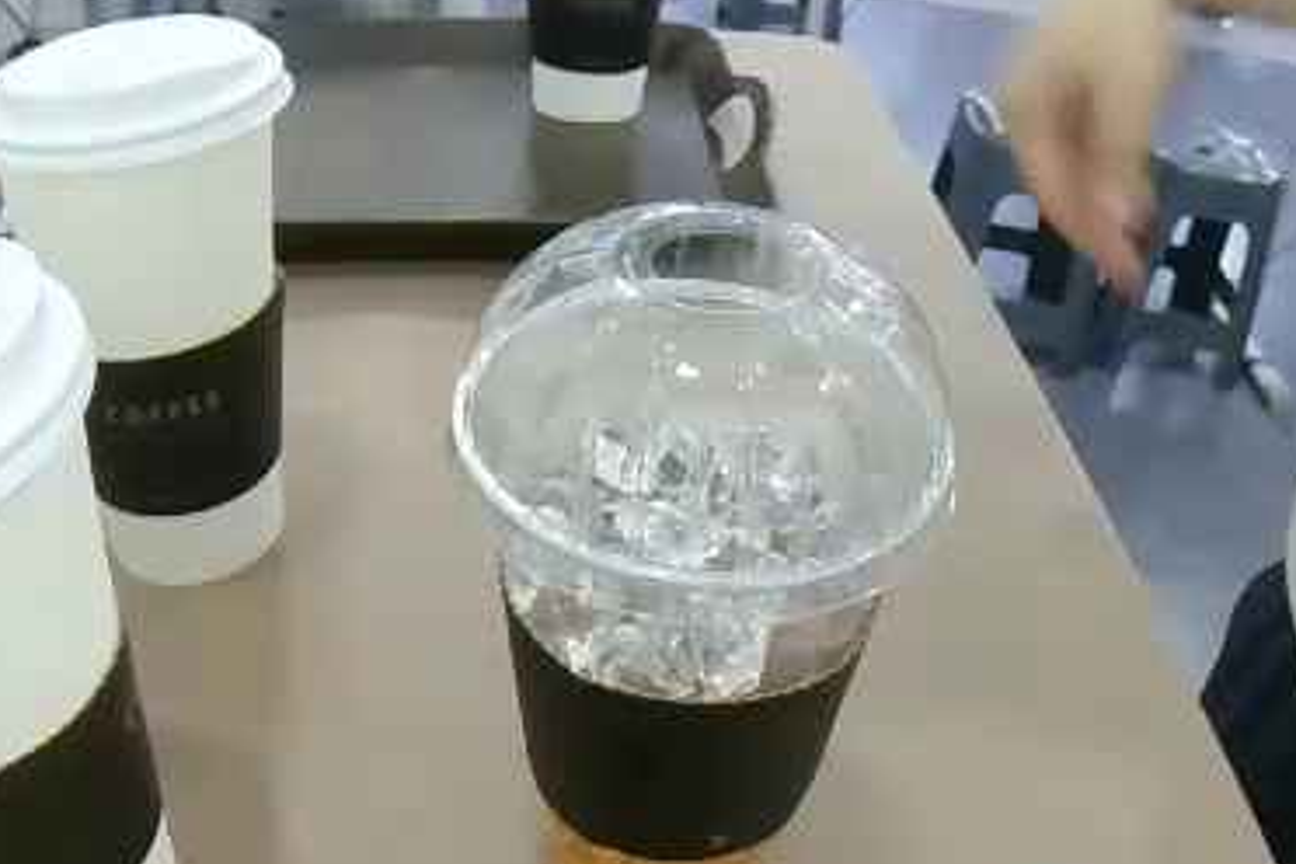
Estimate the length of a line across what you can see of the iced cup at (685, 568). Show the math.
Actual size ~ 8.4 cm
Opposite edges: (506, 610), (947, 507)
Apparent size = sqrt((947 - 506)**2 + (610 - 507)**2) = 453 px
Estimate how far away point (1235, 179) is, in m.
2.053
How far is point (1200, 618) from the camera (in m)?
1.751
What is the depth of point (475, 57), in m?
0.726
